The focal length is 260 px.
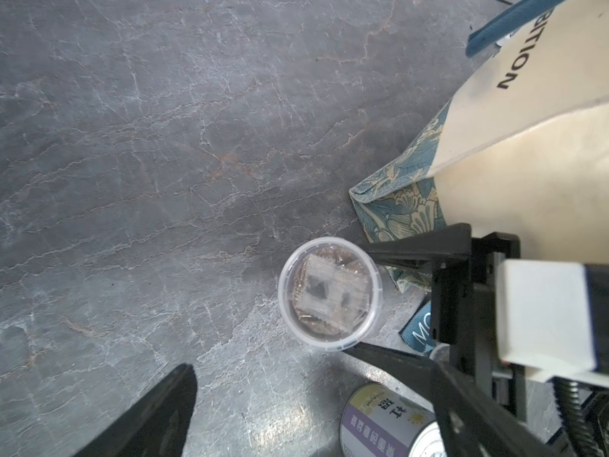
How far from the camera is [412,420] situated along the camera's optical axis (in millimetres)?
193

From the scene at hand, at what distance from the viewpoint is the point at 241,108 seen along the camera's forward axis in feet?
0.844

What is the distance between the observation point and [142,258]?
0.669ft

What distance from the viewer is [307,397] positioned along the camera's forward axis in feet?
0.767

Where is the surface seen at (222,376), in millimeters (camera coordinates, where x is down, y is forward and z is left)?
(113, 211, 67)

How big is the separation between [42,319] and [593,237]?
0.357 meters

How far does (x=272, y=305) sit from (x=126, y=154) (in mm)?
169

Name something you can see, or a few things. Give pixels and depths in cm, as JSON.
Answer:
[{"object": "purple-labelled jar", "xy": [382, 425], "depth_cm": 20.3}]

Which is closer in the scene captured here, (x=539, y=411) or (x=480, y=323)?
(x=480, y=323)

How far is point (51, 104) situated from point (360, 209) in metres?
0.275

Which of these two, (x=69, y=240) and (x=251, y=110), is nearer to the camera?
(x=69, y=240)

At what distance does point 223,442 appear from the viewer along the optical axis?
203mm

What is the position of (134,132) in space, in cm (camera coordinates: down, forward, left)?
(-7.5, 21.7, 14.0)

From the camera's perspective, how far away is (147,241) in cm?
20.7

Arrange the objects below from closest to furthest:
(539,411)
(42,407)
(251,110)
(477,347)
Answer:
(477,347) < (42,407) < (251,110) < (539,411)

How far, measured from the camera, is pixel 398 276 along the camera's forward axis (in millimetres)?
288

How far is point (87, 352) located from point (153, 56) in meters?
0.231

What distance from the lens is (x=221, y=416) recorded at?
205 millimetres
